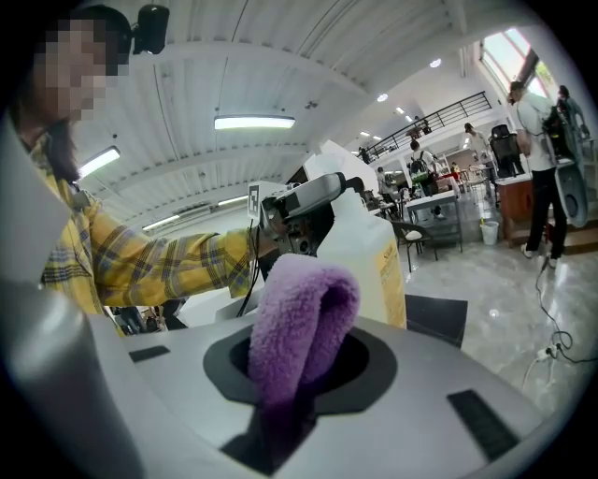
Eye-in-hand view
**Question:** How far off is the spot at (234, 130) from whoever took this picture in feet? Just the number.
**Answer:** 6.4

**Question:** Does the spot at (177, 175) fall at a range of less than 4 feet from the camera? Answer yes or no.
**Answer:** no

**Question:** what depth is the spot at (249, 138) at
Report lengths in feet. Just the number.
**Answer:** 7.7

